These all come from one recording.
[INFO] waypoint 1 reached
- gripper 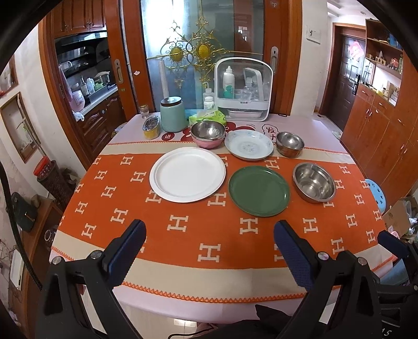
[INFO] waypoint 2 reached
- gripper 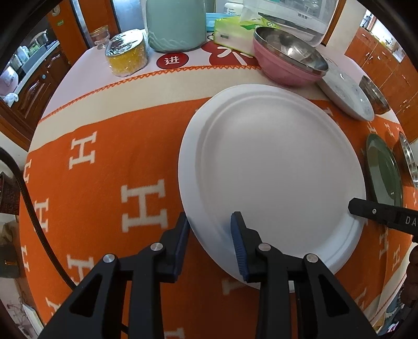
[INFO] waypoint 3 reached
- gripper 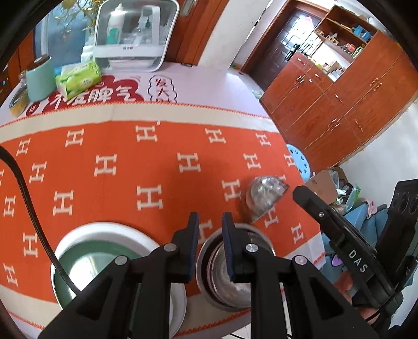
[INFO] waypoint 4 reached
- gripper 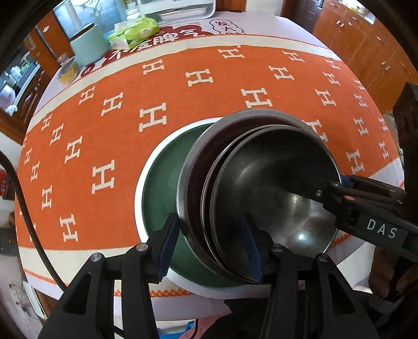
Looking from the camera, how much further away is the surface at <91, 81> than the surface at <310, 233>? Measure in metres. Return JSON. {"result_m": 0.164}
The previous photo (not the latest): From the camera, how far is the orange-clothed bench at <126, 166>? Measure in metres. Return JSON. {"result_m": 0.280}
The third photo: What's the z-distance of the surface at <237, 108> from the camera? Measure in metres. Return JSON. {"result_m": 0.516}
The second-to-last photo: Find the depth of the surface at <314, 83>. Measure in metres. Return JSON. {"result_m": 1.288}
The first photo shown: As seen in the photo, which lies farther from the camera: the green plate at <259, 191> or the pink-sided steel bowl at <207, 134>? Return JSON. {"result": "pink-sided steel bowl"}
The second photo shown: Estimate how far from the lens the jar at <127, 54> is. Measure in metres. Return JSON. {"result_m": 0.166}
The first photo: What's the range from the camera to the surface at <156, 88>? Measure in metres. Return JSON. {"result_m": 0.762}
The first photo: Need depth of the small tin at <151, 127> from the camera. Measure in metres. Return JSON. {"result_m": 0.623}
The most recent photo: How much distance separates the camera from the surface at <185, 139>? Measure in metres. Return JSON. {"result_m": 0.165}
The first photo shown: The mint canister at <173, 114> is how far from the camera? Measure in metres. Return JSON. {"result_m": 0.604}
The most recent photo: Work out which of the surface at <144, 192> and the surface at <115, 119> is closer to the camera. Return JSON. {"result": "surface at <144, 192>"}
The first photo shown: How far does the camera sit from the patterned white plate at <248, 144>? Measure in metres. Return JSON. {"result_m": 0.580}
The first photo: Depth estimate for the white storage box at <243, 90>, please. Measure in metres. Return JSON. {"result_m": 0.635}
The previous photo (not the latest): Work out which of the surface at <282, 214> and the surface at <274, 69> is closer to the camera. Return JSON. {"result": "surface at <282, 214>"}
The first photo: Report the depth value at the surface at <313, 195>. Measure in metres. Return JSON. {"result_m": 0.413}
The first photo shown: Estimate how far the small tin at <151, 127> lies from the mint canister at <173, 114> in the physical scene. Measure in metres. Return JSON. {"result_m": 0.107}
